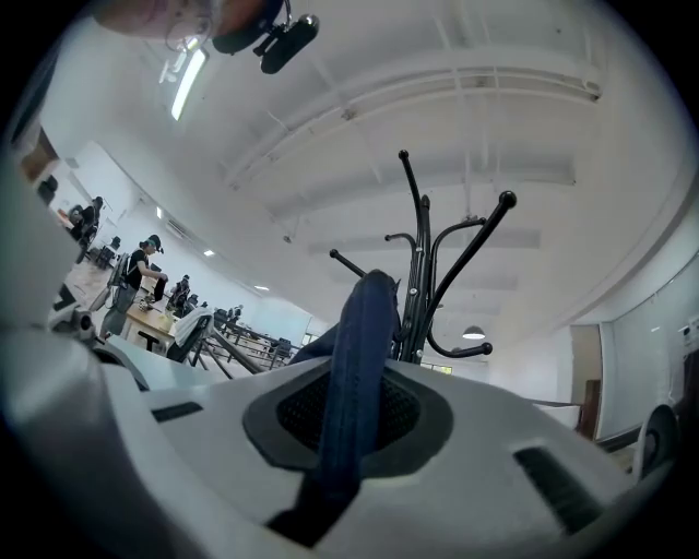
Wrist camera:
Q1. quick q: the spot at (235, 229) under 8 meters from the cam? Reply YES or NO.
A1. YES

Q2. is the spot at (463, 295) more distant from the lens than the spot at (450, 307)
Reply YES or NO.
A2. NO

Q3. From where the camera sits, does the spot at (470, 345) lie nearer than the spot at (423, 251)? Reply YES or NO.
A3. NO

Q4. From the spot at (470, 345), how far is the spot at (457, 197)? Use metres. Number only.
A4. 5.34

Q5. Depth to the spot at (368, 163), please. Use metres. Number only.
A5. 2.19

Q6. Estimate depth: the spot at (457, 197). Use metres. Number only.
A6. 2.18

